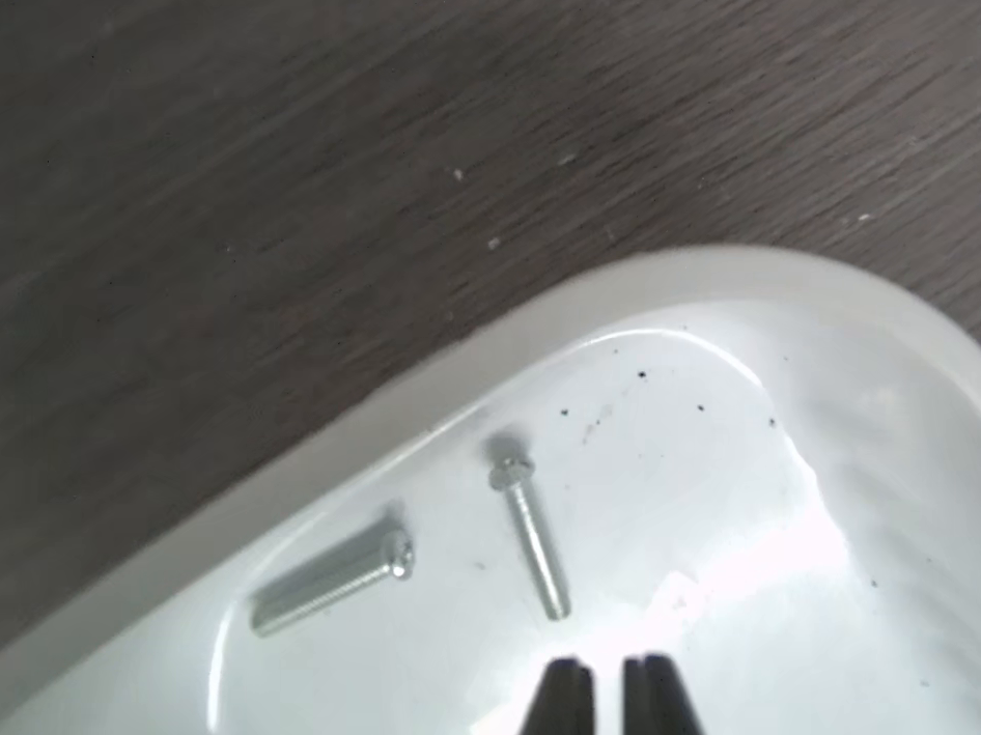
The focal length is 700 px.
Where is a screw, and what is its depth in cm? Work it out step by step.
Position in the image: (512, 470)
Edges: (506, 454), (550, 618)
Size in the image = sqrt((550 - 506)**2 + (618 - 454)**2) = 170 px
Physical size ~ 3.5 cm
Depth = focal length * physical size / size in the image = 700 * 3.5 / 170 = 14.4 cm
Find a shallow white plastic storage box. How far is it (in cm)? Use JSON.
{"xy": [810, 513], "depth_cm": 15.1}
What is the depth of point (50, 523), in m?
0.134
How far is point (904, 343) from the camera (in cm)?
8.6
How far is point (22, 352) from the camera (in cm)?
13.0
